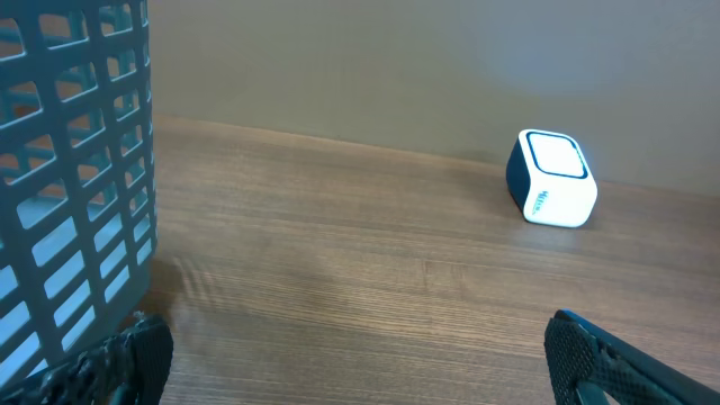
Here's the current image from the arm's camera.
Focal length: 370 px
the surface at column 95, row 79 distance from the surface at column 561, row 240 (millimeters) = 485
viewer distance to the surface at column 106, row 185 (millimeters) = 206
the surface at column 95, row 79 depth (from camera) (millimeters) = 184
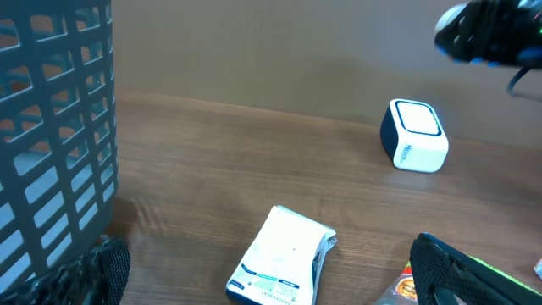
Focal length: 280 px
the surface at column 72, row 149 distance from the surface at column 332, row 243 (millimeters) = 262
viewer distance to the surface at column 356, row 124 (millimeters) = 611
the surface at column 199, row 284 depth (from camera) (millimeters) = 260
